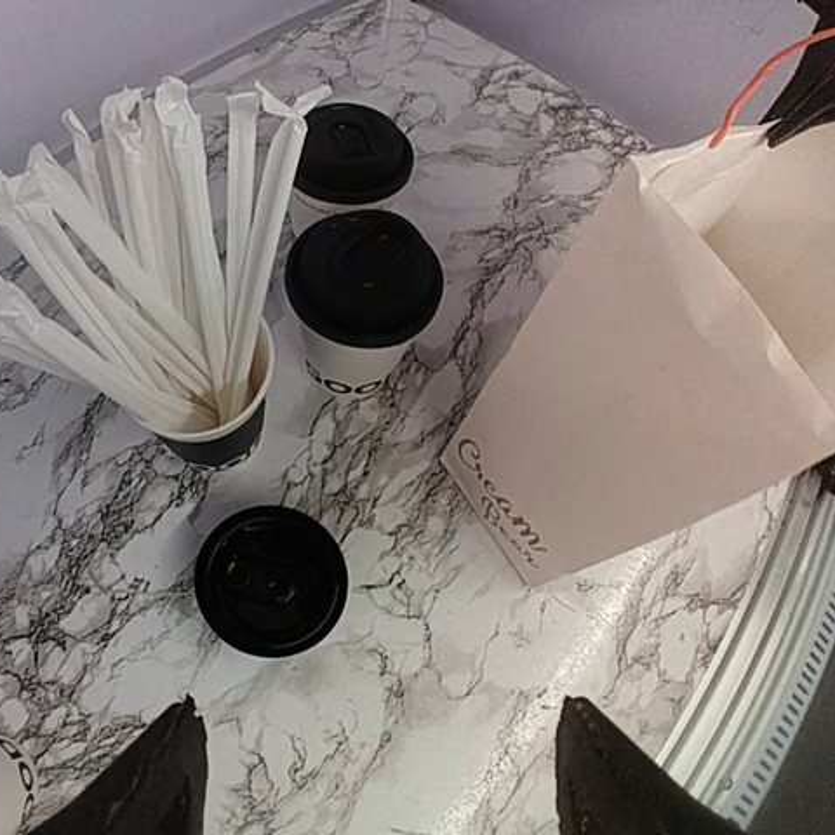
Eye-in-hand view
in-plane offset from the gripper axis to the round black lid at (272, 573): 3 in to the left, 5 in down
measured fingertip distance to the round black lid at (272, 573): 10 in
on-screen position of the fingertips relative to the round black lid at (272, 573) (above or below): below
